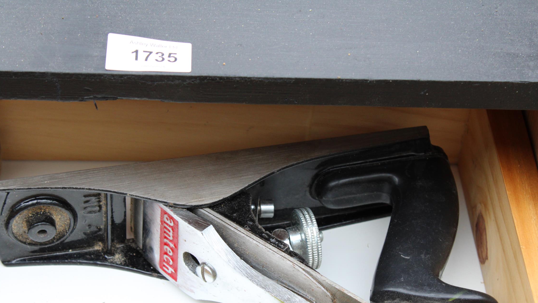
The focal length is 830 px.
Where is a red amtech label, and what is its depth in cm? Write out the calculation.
Location: (168, 244)
Edge pixels: (165, 210), (171, 278)
Span in pixels = √((171 − 165)² + (278 − 210)²) = 68 px
Actual span ≈ 3.4 cm
Depth = focal length × actual span ÷ span in pixels = 830 × 3.4 ÷ 68 = 41.5 cm
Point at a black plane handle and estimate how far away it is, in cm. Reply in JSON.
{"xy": [412, 235], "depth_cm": 42.0}
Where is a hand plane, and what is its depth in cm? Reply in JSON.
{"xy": [258, 227], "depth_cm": 40.8}
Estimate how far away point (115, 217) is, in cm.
43.7
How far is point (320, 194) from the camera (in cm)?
44.7
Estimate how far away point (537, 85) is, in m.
0.38
